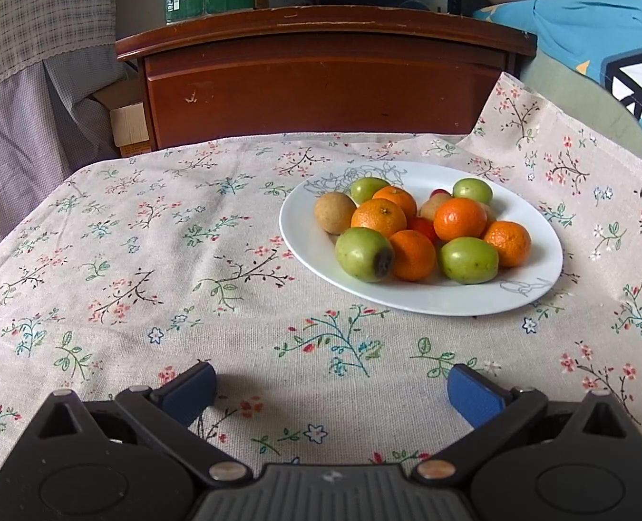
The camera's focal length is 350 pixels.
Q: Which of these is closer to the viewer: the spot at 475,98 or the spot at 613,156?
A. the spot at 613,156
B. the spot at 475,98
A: A
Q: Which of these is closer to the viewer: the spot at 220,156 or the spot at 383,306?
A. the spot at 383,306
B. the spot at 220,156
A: A
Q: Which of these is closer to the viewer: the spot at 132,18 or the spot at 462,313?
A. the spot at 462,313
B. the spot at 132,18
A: A
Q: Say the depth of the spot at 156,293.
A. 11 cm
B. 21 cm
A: B
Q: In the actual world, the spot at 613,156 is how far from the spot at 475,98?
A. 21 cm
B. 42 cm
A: A
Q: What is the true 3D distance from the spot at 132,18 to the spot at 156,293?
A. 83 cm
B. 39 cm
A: A
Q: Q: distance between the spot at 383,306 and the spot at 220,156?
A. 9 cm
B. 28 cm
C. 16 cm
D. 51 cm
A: B
